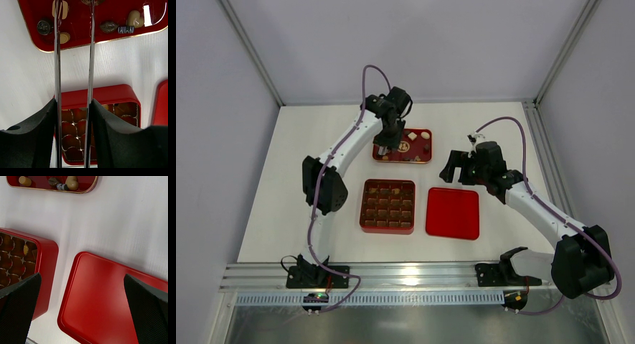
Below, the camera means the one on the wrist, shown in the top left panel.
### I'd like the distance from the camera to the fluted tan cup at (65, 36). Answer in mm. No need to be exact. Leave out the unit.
235

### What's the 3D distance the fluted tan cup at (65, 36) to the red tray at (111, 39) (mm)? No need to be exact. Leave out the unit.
79

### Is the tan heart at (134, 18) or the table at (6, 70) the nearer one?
tan heart

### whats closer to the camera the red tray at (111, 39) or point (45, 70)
red tray at (111, 39)

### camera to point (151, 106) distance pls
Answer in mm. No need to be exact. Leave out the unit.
321

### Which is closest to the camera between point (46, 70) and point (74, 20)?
point (74, 20)

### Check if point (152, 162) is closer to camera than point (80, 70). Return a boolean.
True

